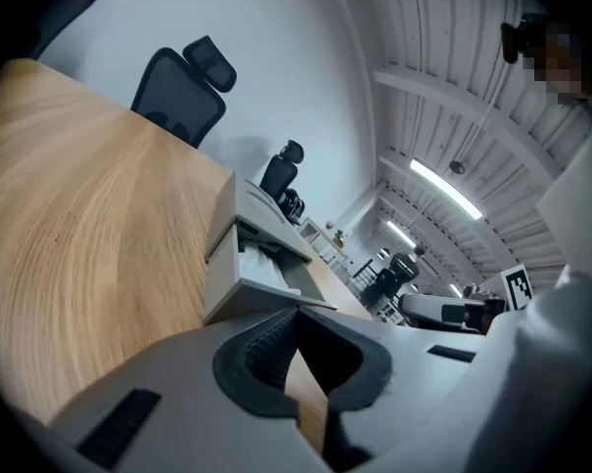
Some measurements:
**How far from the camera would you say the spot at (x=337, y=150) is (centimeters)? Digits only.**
202.9

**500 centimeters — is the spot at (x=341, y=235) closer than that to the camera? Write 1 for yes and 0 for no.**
1

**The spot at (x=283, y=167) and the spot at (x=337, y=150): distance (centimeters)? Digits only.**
127.6

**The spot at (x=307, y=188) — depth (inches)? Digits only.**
87.9

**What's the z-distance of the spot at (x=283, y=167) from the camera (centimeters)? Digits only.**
125.4

